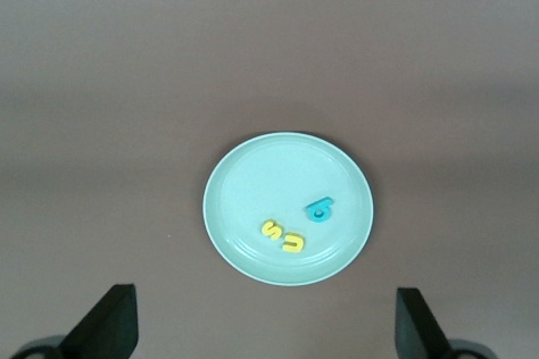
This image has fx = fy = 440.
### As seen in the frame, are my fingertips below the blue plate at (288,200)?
Yes.

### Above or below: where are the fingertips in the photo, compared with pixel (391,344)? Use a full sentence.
The fingertips appear above pixel (391,344) in the photo.

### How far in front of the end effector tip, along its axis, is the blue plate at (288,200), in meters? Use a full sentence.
The fingertips would come level with the blue plate at (288,200) after a forward move of 0.361 meters.

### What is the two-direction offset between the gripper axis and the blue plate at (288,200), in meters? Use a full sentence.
In the tool frame, pointing the fingers straight at the blue plate at (288,200) calls for a shift of 0.001 meters to the right and 0.059 meters down.

